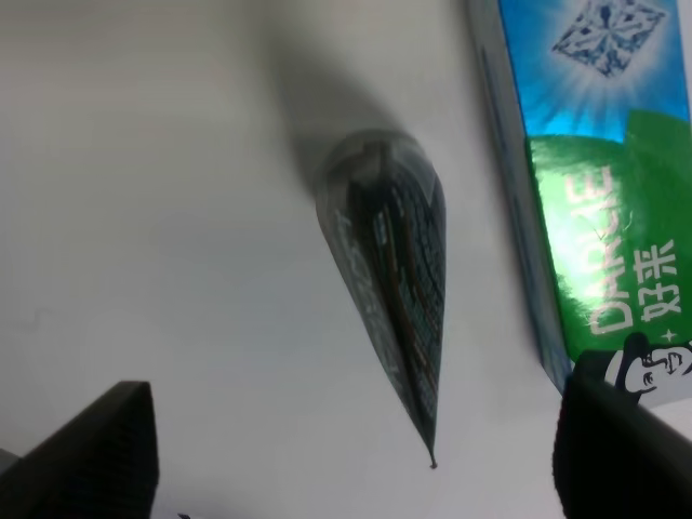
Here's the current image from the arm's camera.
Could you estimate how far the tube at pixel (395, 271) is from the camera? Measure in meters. 0.161 m
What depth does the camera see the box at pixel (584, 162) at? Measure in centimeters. 22.2 cm
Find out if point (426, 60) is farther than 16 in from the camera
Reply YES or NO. NO
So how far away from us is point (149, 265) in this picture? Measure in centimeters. 28.1 cm
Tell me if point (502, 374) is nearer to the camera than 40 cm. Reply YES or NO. YES
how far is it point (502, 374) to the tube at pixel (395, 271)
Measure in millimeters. 163 mm
